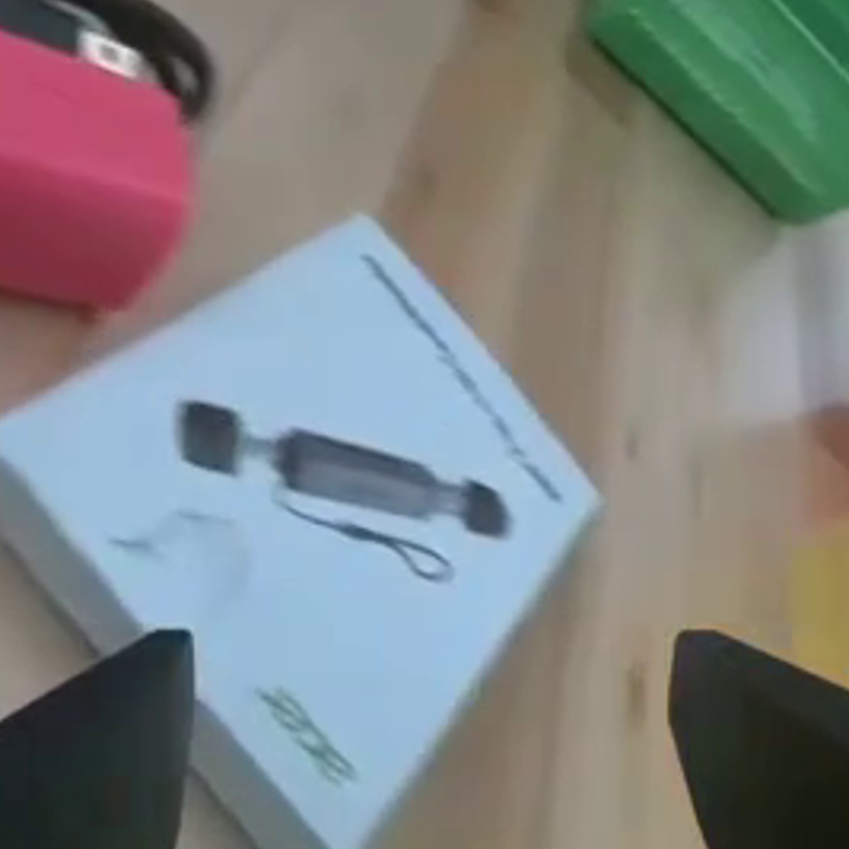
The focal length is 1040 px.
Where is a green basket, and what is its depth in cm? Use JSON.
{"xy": [739, 27], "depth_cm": 37.5}
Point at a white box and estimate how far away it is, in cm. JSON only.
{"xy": [294, 484], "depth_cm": 18.0}
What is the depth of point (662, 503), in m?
0.28
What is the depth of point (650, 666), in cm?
24.6
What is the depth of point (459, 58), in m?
0.33
